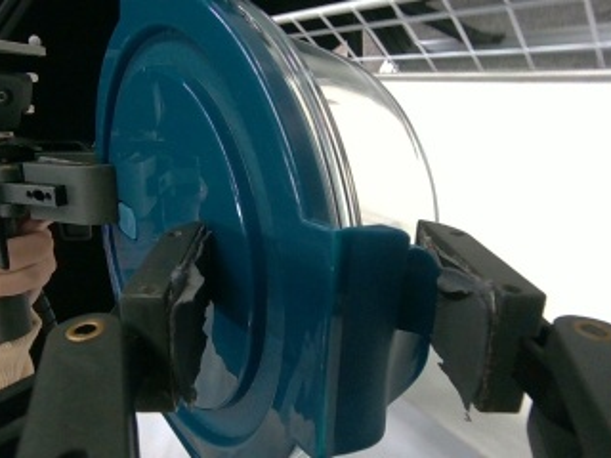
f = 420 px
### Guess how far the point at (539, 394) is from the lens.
Around 6.7 cm

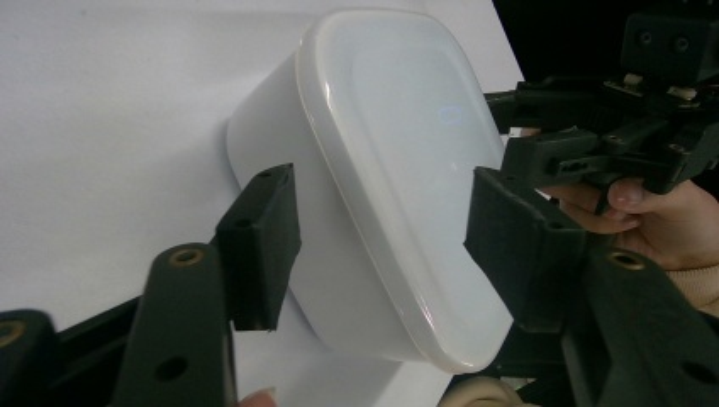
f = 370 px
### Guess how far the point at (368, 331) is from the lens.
Around 13.2 cm

